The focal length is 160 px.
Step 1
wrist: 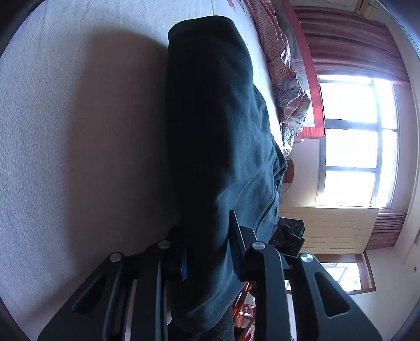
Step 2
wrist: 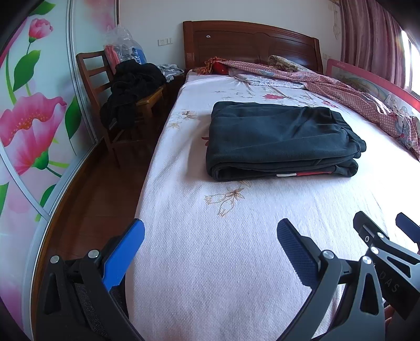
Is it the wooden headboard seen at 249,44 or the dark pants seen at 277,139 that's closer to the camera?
The dark pants.
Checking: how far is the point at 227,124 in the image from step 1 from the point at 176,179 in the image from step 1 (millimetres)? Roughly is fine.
About 43 millimeters.
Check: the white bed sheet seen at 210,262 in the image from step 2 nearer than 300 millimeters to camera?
Yep.
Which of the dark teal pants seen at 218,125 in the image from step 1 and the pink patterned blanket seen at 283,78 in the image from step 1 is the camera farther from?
The pink patterned blanket.
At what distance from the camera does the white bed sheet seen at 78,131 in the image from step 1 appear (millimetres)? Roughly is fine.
About 55 millimeters.
